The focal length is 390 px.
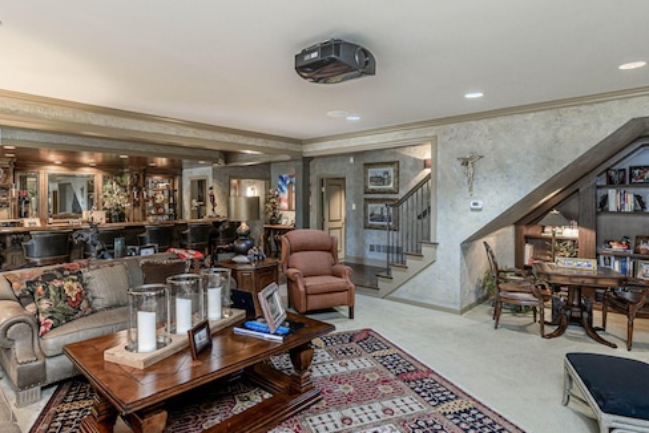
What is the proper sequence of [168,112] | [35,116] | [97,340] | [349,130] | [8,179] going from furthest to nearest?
[8,179]
[349,130]
[168,112]
[35,116]
[97,340]

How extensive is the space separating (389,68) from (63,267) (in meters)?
3.24

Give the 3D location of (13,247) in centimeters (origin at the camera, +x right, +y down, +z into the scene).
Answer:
(-494, 50, 604)

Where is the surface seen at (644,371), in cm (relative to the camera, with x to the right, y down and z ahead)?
(188, 91, 234)

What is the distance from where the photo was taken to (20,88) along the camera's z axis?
351 centimetres

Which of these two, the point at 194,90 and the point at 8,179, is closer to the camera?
the point at 194,90

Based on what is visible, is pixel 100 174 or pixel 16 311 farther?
pixel 100 174

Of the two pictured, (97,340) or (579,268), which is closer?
(97,340)

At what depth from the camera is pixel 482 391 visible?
2893mm

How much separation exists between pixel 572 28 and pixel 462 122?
244cm

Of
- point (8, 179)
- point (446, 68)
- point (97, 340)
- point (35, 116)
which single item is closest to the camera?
point (97, 340)

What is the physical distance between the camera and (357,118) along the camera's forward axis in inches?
195

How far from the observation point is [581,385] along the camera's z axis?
229cm

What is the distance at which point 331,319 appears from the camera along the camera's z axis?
15.3 ft

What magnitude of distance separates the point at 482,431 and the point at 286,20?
2694mm

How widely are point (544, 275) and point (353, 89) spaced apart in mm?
2742

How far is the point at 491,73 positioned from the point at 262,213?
746 centimetres

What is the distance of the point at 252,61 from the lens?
2.91 meters

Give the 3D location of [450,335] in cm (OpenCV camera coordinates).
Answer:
(133, 127, 415)

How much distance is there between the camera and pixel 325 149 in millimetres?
6399

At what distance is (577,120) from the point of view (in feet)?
13.4

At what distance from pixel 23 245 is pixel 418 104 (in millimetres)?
5836

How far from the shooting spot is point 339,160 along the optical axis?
8.66 meters
